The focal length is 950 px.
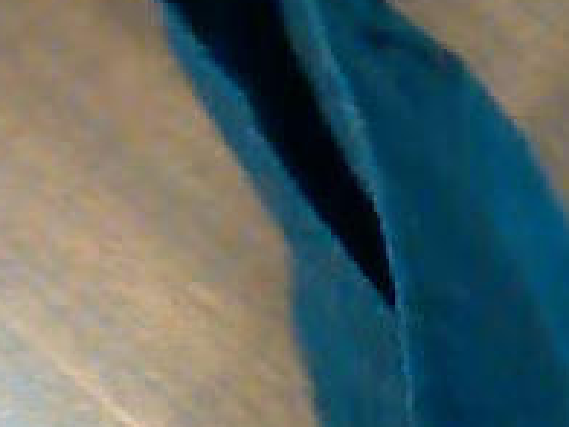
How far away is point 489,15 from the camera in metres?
0.350

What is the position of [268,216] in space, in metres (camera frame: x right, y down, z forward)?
(-0.004, 0.001, 0.334)

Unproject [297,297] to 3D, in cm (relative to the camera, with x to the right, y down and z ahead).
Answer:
(0.6, 2.9, 32.4)

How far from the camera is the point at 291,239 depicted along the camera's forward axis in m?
0.330

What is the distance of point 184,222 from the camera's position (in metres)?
0.335

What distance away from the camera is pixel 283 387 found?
31.5 centimetres

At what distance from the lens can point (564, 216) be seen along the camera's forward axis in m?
0.323

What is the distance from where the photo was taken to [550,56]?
0.343 metres

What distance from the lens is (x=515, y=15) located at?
0.349 meters

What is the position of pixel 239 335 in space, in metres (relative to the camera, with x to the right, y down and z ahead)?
(-0.013, 0.041, 0.322)

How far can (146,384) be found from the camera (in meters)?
0.320

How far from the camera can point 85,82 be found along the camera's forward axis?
352mm
